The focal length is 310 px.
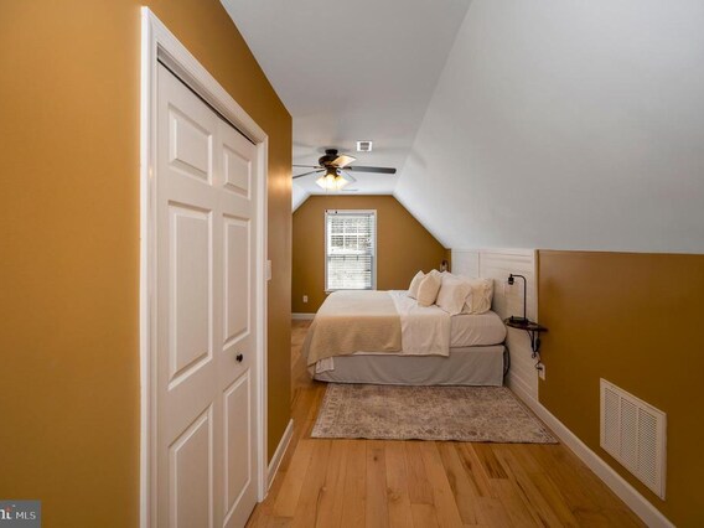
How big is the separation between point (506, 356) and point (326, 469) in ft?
7.36

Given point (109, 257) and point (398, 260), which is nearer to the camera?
point (109, 257)

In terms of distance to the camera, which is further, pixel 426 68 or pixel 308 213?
pixel 308 213

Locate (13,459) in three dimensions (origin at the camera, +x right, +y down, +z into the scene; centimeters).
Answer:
(-60, 34, 55)

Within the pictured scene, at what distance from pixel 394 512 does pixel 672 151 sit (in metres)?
2.12

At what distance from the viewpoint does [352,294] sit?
4.66 metres

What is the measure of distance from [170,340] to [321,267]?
17.8ft

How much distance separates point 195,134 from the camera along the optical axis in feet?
3.79

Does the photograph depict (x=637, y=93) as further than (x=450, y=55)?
No

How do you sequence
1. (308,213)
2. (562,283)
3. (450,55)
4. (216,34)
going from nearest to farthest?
(216,34) → (450,55) → (562,283) → (308,213)

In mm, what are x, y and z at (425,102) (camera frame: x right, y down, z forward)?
(553, -1212, 2338)

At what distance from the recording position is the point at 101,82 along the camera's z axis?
0.72m

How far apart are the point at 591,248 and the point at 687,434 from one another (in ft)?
3.61

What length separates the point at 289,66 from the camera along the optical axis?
180 cm

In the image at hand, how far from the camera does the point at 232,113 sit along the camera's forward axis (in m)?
1.39

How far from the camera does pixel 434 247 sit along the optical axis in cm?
645

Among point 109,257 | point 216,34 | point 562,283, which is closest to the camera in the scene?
point 109,257

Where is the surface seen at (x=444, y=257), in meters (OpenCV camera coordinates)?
(1.91, -0.14, 6.43)

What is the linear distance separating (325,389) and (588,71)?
3.12 metres

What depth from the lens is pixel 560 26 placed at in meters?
1.23

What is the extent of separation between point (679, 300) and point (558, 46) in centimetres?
132

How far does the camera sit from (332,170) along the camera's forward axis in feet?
11.8

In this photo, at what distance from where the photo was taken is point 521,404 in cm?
290
